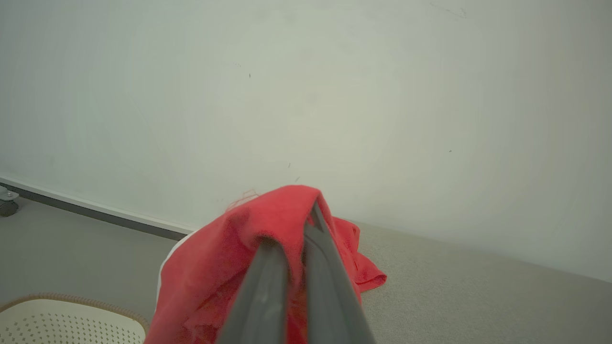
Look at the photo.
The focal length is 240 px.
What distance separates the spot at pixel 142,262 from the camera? approx. 0.676 meters
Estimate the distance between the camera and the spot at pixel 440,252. approx. 0.506 meters
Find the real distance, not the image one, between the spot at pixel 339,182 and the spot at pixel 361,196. approx. 0.079 meters
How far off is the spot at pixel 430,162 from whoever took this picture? approx. 0.615 meters
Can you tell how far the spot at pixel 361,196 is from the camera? approx. 0.678 meters
